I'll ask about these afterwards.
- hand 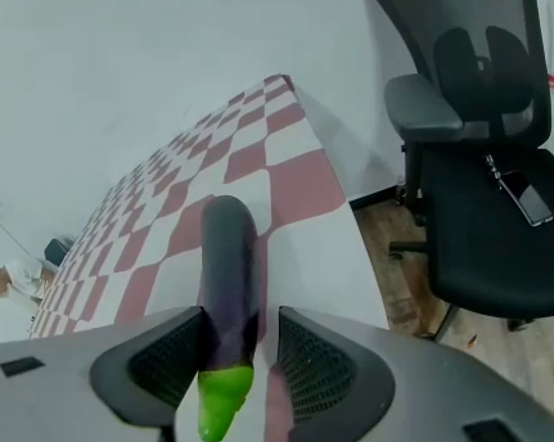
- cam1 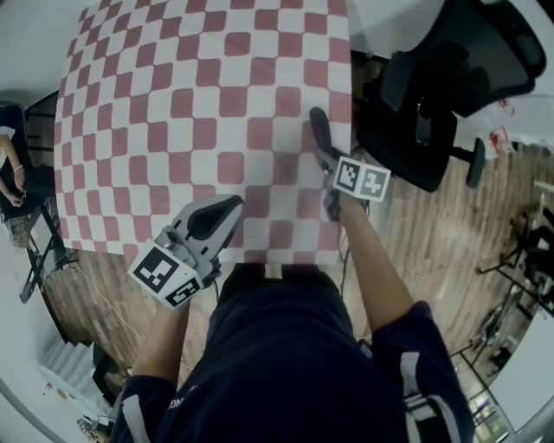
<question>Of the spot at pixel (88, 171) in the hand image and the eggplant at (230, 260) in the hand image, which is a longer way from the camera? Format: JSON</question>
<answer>{"answer": "spot at pixel (88, 171) in the hand image"}</answer>
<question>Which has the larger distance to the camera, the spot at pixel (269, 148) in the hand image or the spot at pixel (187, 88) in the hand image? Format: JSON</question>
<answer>{"answer": "spot at pixel (187, 88) in the hand image"}</answer>
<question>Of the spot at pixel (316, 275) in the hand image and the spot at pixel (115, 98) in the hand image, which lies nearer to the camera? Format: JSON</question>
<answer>{"answer": "spot at pixel (316, 275) in the hand image"}</answer>
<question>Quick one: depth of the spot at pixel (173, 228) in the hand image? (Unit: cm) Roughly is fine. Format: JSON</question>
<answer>{"answer_cm": 23}</answer>
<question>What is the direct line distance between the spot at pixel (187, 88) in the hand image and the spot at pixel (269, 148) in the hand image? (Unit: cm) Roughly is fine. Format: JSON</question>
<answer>{"answer_cm": 54}</answer>
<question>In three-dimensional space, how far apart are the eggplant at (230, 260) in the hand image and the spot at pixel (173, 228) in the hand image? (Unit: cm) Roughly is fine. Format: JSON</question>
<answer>{"answer_cm": 17}</answer>
